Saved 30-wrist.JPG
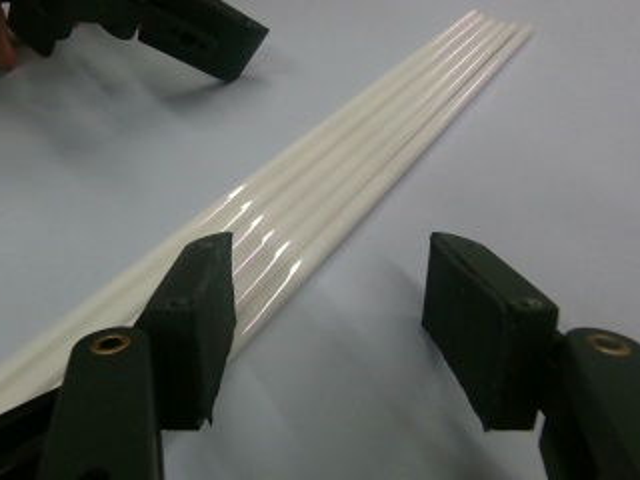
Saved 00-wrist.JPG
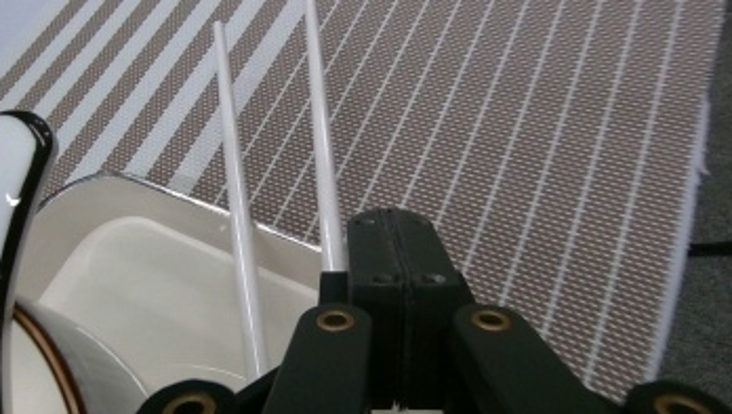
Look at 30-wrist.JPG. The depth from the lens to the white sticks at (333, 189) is 13 cm.
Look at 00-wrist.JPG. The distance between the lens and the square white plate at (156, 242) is 15 cm.
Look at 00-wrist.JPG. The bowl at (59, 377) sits 7 cm from the camera.
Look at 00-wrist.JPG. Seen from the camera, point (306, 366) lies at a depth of 6 cm.
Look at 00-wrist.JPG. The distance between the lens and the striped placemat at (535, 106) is 16 cm.
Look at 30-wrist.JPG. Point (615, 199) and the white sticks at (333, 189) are 8 cm apart.
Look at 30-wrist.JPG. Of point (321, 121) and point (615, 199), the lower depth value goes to point (615, 199).
